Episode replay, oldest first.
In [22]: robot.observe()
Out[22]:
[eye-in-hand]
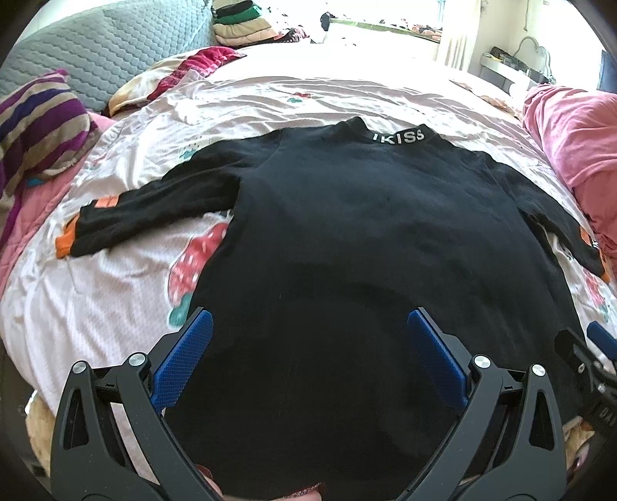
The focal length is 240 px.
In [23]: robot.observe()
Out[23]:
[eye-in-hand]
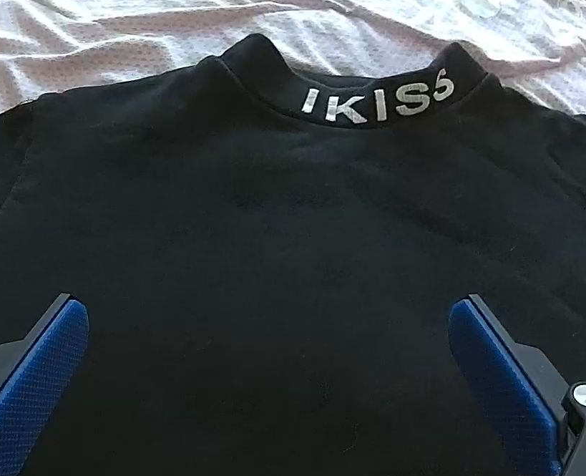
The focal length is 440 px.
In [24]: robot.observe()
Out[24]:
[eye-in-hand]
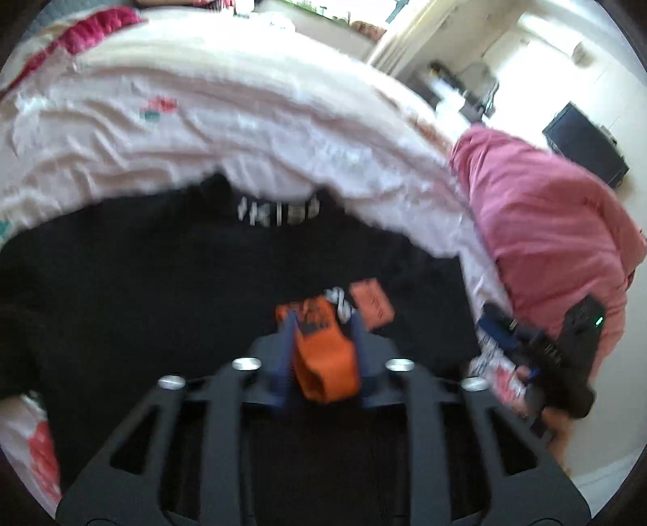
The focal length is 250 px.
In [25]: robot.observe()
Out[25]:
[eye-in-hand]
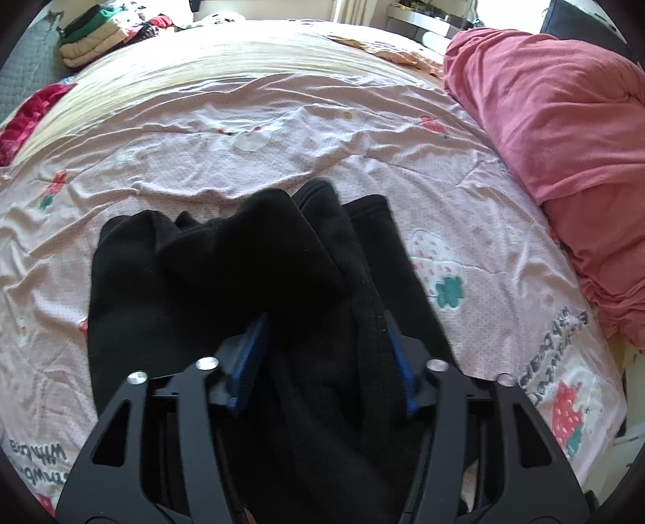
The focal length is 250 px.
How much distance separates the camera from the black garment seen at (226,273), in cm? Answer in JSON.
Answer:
{"result_cm": 11.4}
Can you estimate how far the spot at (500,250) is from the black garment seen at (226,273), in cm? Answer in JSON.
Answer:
{"result_cm": 26.3}
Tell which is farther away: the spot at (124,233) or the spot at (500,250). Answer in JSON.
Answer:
{"result": "spot at (500,250)"}
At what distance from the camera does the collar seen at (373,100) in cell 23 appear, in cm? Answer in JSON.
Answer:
{"result_cm": 23.4}
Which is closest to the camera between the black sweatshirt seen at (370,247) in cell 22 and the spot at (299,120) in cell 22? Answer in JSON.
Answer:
{"result": "black sweatshirt seen at (370,247) in cell 22"}
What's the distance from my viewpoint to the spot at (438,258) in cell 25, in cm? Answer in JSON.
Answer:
{"result_cm": 20.2}
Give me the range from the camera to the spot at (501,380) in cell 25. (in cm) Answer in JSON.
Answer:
{"result_cm": 6.0}
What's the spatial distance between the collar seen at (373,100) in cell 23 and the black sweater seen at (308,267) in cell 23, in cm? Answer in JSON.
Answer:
{"result_cm": 10.7}
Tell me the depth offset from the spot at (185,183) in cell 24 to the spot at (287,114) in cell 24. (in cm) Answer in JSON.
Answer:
{"result_cm": 18.2}
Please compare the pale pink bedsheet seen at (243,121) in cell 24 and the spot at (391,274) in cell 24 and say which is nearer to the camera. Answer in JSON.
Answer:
{"result": "spot at (391,274) in cell 24"}
